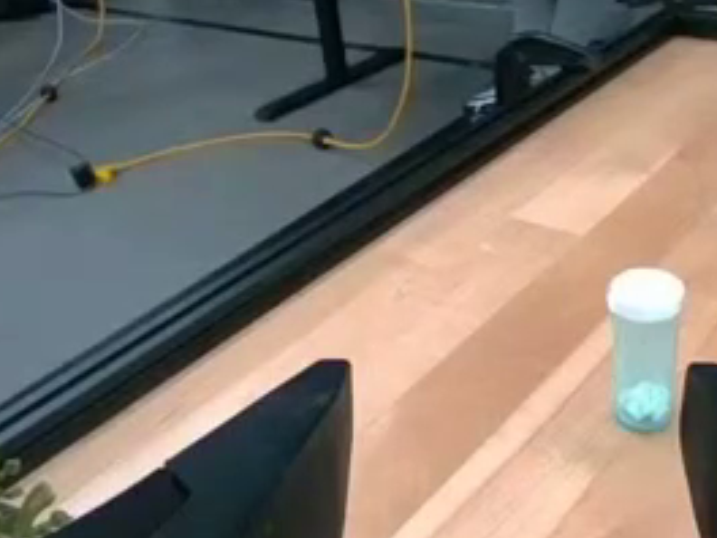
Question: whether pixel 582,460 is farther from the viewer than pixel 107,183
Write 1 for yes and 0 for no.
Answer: 0

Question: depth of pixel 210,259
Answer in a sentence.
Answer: Pixel 210,259 appears at a camera distance of 229.0 centimeters.

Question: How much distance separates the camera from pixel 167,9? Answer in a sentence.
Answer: The estimated depth of pixel 167,9 from the camera is 460.1 centimeters.

